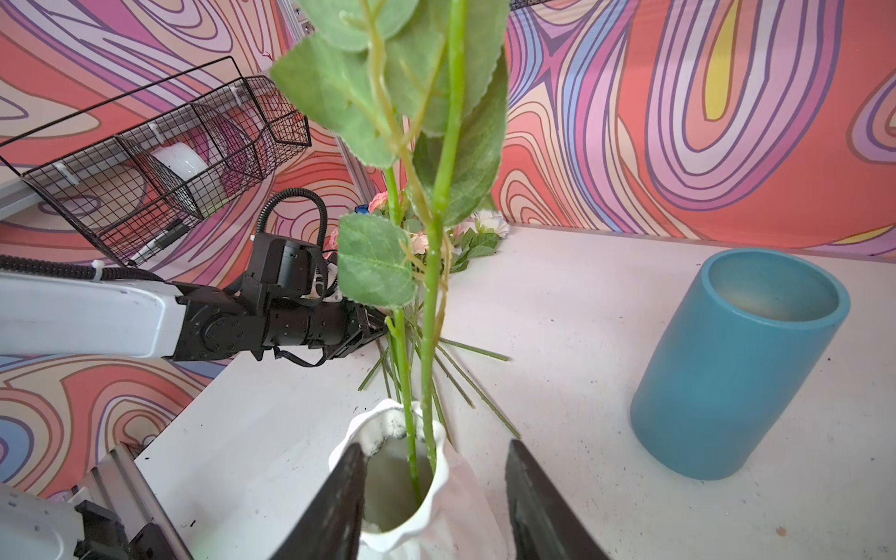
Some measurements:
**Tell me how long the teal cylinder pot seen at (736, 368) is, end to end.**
The estimate for the length of the teal cylinder pot seen at (736, 368) is 22.0 cm.

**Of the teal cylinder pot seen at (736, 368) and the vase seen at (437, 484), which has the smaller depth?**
Comparing the teal cylinder pot seen at (736, 368) with the vase seen at (437, 484), the nearer to the camera is the vase.

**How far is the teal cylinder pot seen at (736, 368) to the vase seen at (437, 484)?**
From the teal cylinder pot seen at (736, 368) to the vase seen at (437, 484) it is 22.2 cm.

